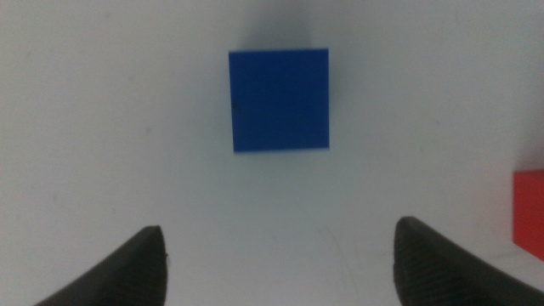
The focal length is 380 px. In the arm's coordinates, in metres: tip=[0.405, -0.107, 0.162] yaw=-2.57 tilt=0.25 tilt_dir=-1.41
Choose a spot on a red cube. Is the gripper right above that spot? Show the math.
Red cube: at (528, 178)
Going straight down, the gripper lands at: (257, 174)
Gap right in the image ~ 0.174 m
Gap up in the image ~ -0.009 m
Image right, in the arm's axes = (cos(yaw), sin(yaw)) = (cos(-2.57), sin(-2.57)) = (-0.841, -0.541)
Image up, in the arm's axes = (-sin(yaw), cos(yaw)) = (0.541, -0.841)
Move = gap right * image right + gap up * image up = 0.174 * (-0.841, -0.541) + (-0.009) * (0.541, -0.841) = (-0.151, -0.087) m
New position = tip + move = (0.405, -0.107) + (-0.151, -0.087) = (0.254, -0.194) m
Distance to move = sqrt((-0.151)**2 + (-0.087)**2) = 0.174 m
Lined up (within 0.02 m)? 0.174 >= 0.02, so no
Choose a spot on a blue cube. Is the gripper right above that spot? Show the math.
Blue cube: at (278, 77)
Going straight down, the gripper lands at: (257, 174)
Gap right in the image ~ 0.009 m
Gap up in the image ~ 0.058 m
Image right, in the arm's axes = (cos(yaw), sin(yaw)) = (cos(-2.57), sin(-2.57)) = (-0.841, -0.541)
Image up, in the arm's axes = (-sin(yaw), cos(yaw)) = (0.541, -0.841)
Move = gap right * image right + gap up * image up = 0.009 * (-0.841, -0.541) + 0.058 * (0.541, -0.841) = (0.024, -0.054) m
New position = tip + move = (0.405, -0.107) + (0.024, -0.054) = (0.429, -0.161) m
Distance to move = sqrt(0.024**2 + (-0.054)**2) = 0.059 m
Lined up (within 0.02 m)? 0.059 >= 0.02, so no
